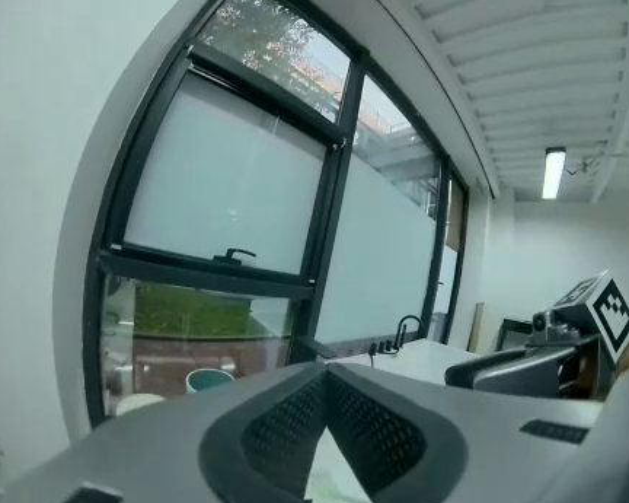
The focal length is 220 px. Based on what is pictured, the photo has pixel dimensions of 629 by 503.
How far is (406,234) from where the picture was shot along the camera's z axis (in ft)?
6.75

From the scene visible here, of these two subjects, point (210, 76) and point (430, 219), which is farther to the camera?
point (430, 219)

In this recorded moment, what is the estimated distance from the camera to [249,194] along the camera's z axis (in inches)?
40.82

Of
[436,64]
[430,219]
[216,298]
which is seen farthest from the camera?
[430,219]

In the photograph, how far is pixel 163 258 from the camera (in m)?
0.75

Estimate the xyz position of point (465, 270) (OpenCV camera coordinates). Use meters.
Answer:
(2.439, 0.308, 3.119)

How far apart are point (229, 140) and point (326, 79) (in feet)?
2.93

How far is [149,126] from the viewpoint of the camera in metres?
0.67

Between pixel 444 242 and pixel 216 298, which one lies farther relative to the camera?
pixel 444 242

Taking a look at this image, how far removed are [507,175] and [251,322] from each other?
4559 mm

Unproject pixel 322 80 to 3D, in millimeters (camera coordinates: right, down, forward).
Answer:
(43, -1154, 1271)

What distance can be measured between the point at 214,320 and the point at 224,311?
2.47 inches

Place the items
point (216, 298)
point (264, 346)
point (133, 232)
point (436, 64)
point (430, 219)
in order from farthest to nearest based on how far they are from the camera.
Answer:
point (430, 219) > point (436, 64) > point (264, 346) > point (216, 298) > point (133, 232)

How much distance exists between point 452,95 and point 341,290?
223.7cm

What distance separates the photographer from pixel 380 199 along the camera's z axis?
5.724 feet

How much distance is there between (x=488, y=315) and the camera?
3.13m

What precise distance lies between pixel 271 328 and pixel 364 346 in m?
0.88

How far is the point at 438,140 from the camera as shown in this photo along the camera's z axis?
243.5 cm

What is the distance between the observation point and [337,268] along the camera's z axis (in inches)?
56.81

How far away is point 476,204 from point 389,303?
277.6 centimetres

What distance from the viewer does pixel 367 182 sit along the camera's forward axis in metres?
1.62

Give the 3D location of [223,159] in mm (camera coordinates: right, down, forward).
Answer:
(-422, -423, 938)

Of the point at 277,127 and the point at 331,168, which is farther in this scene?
the point at 331,168
